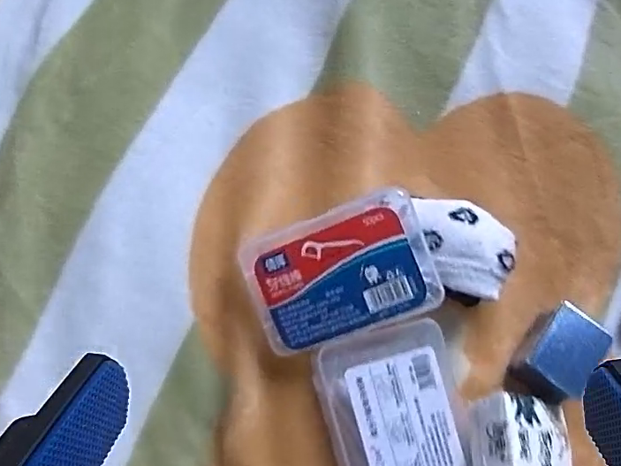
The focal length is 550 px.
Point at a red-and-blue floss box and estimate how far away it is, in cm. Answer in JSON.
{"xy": [338, 268], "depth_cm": 21.3}
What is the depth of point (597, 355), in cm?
23.5
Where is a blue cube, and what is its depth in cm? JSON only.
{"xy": [562, 349], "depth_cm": 23.4}
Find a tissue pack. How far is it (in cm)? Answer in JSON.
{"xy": [522, 445], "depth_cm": 20.6}
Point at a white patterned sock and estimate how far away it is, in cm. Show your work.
Pixel: (466, 246)
Edges: (455, 199), (492, 300)
Size in pixels = √((492 - 455)² + (300 - 199)²) = 108 px
Physical size ≈ 4.8 cm
Depth = focal length × physical size / size in pixels = 550 × 4.8 / 108 = 24.4 cm
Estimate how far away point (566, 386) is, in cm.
22.8
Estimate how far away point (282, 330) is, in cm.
21.9
